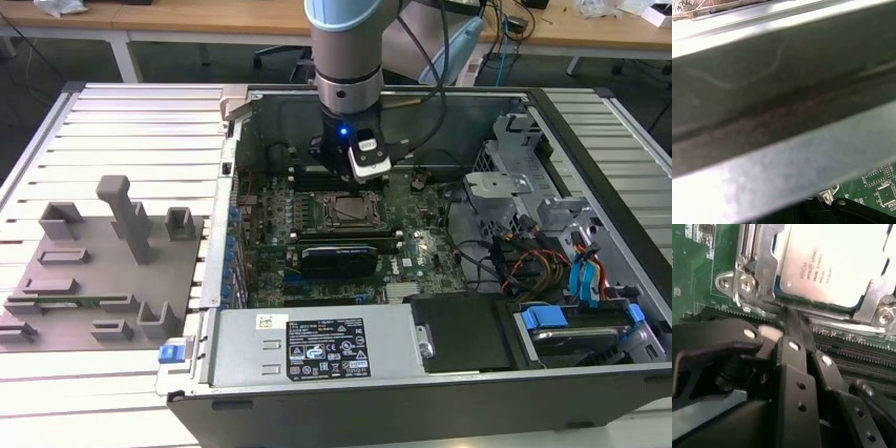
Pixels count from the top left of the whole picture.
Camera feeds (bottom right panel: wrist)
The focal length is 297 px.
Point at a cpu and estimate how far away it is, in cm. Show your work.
Location: (835, 252)
Edge pixels: (787, 241), (883, 265)
Apparent size = sqrt((883 - 787)**2 + (265 - 241)**2) = 99 px
Actual size ~ 4.4 cm
Depth = focal length * actual size / apparent size = 297 * 4.4 / 99 = 13.2 cm
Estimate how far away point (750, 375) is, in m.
0.111
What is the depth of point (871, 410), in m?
0.108
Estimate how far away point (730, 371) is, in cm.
10.6
